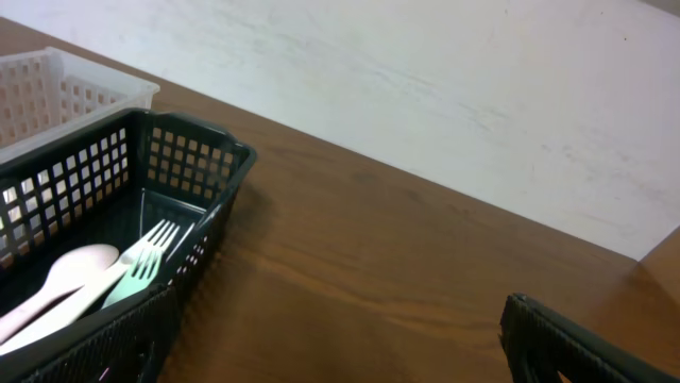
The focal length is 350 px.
Query: The gripper tips — how far from the black basket seen at x=147, y=168? Use a full sentence.
Result: From the end effector fingertips to the black basket seen at x=147, y=168 it is 30.8 cm.
Query: Find the left/right offset of the white utensil handle seen at x=62, y=315 relative to the tips of the gripper. Use a full sentence.
Result: Relative to the jaws, the side-to-side position of the white utensil handle seen at x=62, y=315 is 17.6 cm to the left.
Query: How far must you still advance to be level with the white utensil handle seen at x=62, y=315? Use a full sentence.
Result: Measured along the approach axis, the fingertips are short of the white utensil handle seen at x=62, y=315 by 9.2 cm.
